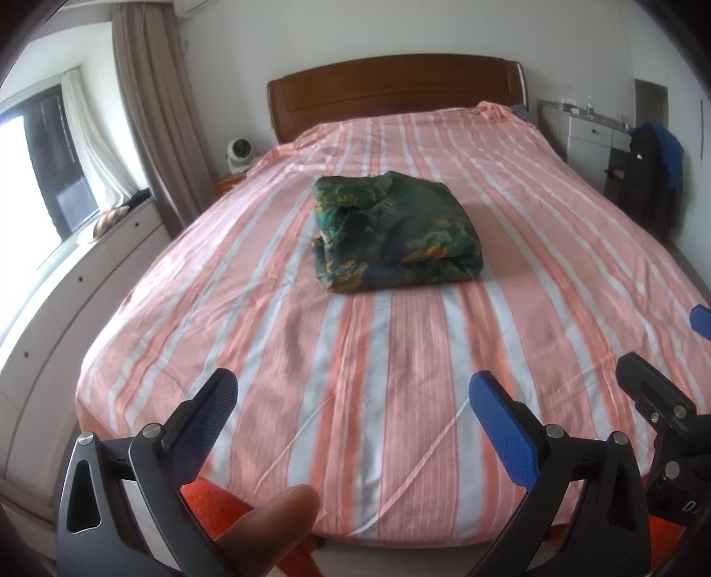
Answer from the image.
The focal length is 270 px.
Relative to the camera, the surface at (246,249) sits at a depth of 0.63 meters.
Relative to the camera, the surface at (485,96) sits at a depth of 1.30 meters.
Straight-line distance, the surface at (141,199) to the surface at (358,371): 2.08 meters.
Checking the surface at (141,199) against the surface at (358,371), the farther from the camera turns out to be the surface at (141,199).
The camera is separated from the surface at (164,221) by 1.62 meters.
